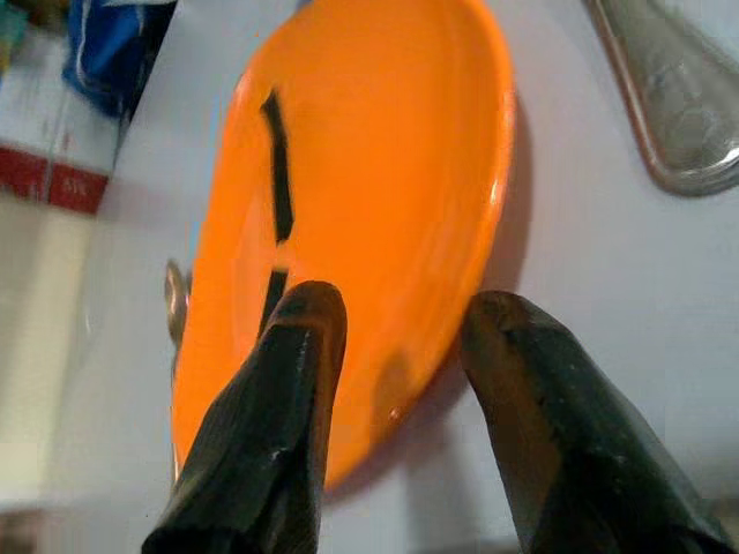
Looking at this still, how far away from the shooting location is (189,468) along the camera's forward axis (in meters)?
0.059

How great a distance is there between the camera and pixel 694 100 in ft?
0.306

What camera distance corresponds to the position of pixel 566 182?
4.54 inches

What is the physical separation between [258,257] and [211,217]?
39 mm

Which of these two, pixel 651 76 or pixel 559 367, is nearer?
pixel 559 367

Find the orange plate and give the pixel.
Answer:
[346,231]

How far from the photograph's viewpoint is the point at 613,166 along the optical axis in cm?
10.7

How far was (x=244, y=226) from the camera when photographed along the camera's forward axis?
0.858 ft

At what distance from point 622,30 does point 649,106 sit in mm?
22

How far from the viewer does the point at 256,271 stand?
256 millimetres

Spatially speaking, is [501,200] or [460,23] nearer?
[501,200]

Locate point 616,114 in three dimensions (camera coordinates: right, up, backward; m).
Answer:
(0.058, 0.037, -0.109)

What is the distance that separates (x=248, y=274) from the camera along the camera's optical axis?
0.263 meters

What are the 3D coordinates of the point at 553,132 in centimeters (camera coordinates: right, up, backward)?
(4.8, 3.6, -12.1)

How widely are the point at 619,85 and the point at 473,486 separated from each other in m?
0.099

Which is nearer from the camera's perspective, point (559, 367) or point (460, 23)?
point (559, 367)

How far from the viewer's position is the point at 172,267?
0.338 metres

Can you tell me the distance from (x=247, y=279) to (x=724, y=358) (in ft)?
0.735
